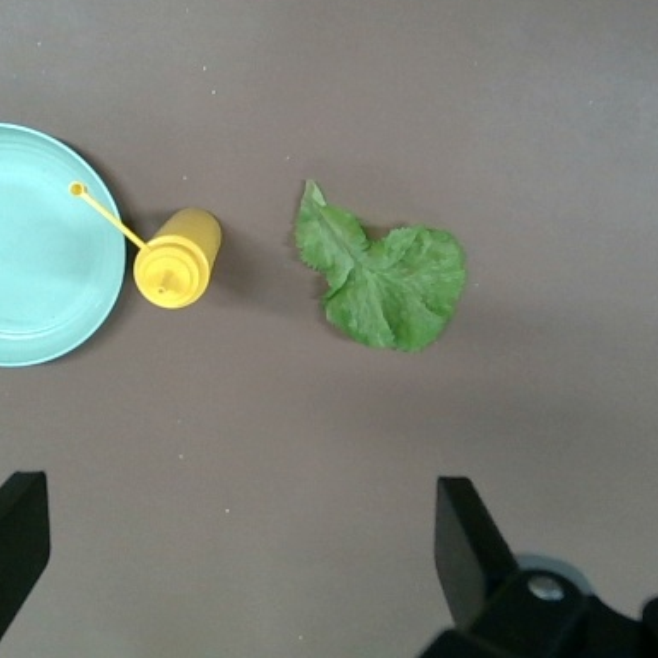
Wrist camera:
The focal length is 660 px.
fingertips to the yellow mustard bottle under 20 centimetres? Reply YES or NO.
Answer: NO
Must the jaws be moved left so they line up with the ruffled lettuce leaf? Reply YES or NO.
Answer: NO
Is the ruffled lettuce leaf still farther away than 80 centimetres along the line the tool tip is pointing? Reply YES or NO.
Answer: NO
